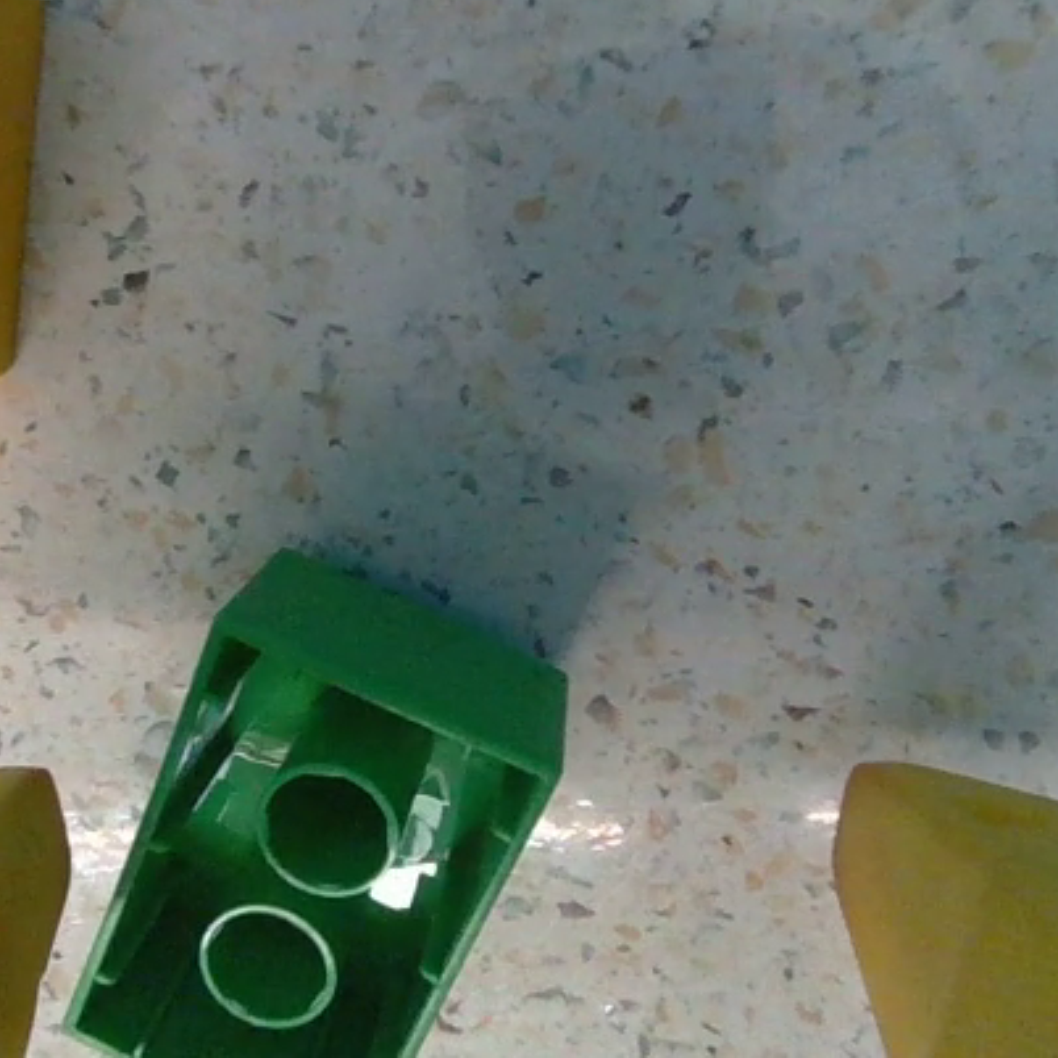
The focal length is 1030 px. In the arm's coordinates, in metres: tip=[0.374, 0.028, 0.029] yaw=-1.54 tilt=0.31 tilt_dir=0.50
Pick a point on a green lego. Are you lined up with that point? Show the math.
Green lego: at (322, 848)
Where the gripper would land: (448, 819)
Offset right in the picture ≈ -0.011 m
Offset up in the picture ≈ -0.004 m
Picture right, in the arm's axes = (cos(yaw), sin(yaw)) = (cos(-1.54), sin(-1.54)) = (0.031, -1.000)
Picture up, in the arm's axes = (-sin(yaw), cos(yaw)) = (1.000, 0.031)
Move = offset right * picture right + offset up * picture up = -0.011 * (0.031, -1.000) + (-0.004) * (1.000, 0.031) = (-0.004, 0.011) m
Goal = tip + move = (0.374, 0.028) + (-0.004, 0.011) = (0.370, 0.039) m
Distance to move = sqrt((-0.004)^2 + 0.011^2) = 0.012 m
Lined up (within 0.02 m)? 0.012 < 0.02, so yes
